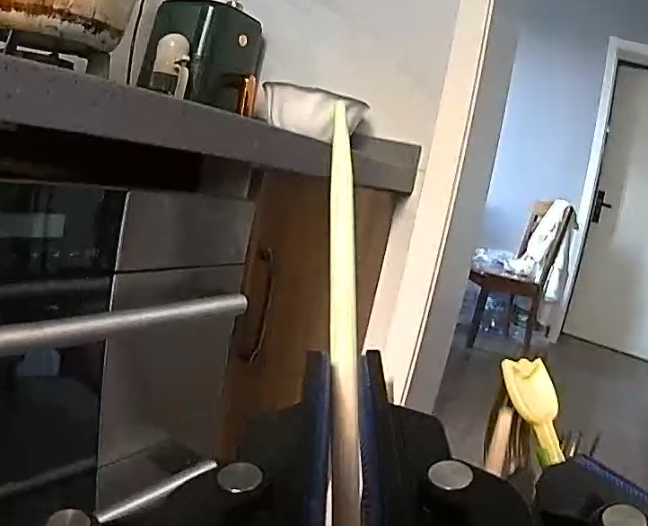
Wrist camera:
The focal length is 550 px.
### Estimate how far the spot at column 498, row 42 lies from the spot at column 237, row 375 in the physical scene. Roughly is fine.
79 cm or so.

### What is the depth value of the spot at column 389, row 29? Roughly is fine.
The camera is 100 cm from the spot at column 389, row 29.

### So how far away from us is the spot at column 237, row 375 in this picture? Roughly is fine.
The camera is 70 cm from the spot at column 237, row 375.

### I want to know how far the spot at column 66, row 138 is from the camera. Roughly is fine.
Its depth is about 43 cm.

### Estimate the camera's range to the spot at column 63, row 228. Roughly is fine.
41 cm or so.

### does the spot at column 498, row 42 sit further than 250 cm away from the lens
No

### Depth reading at the spot at column 487, row 161? Roughly is fine.
Depth: 113 cm.

### In this photo, does the spot at column 285, row 86 lie less than 59 cm from the point the shot was taken from?
No

